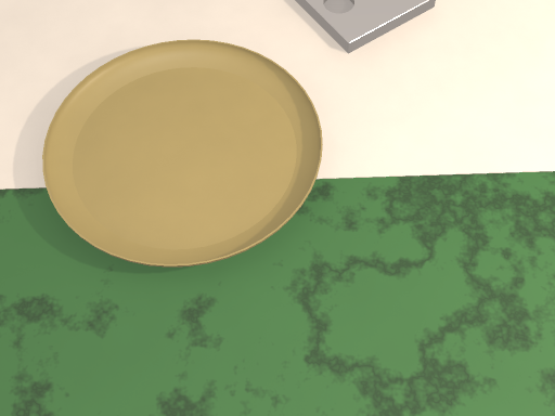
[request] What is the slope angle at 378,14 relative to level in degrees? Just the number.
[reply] 0
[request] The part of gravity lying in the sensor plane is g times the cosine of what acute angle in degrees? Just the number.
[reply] 58
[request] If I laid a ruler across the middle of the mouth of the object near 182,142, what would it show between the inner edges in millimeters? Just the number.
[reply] 176
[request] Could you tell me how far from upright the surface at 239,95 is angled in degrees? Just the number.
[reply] 90
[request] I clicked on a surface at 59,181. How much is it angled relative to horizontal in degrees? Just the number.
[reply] 24
